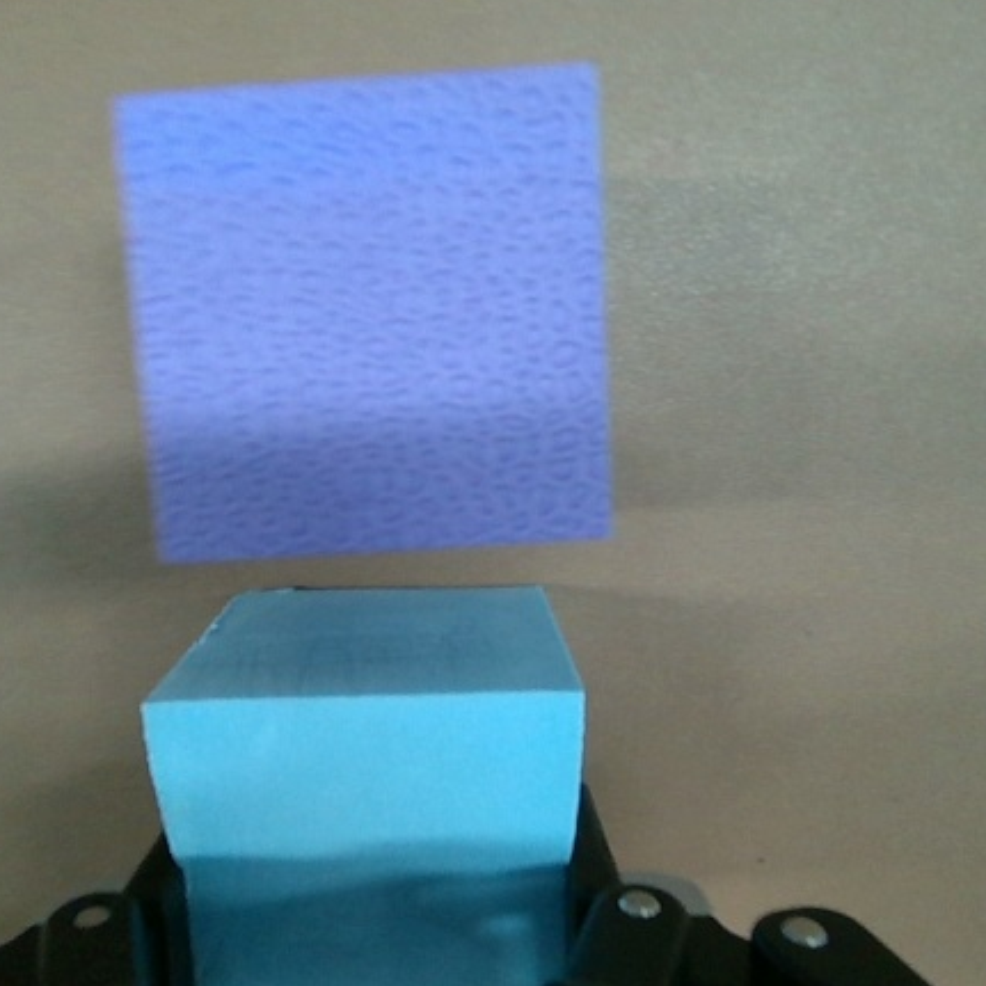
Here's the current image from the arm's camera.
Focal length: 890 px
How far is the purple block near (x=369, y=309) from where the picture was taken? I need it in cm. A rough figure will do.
11
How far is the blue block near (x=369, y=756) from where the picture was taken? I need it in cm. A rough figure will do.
12
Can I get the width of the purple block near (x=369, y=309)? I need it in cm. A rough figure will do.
6
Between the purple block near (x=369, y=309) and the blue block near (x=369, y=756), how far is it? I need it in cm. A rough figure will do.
6
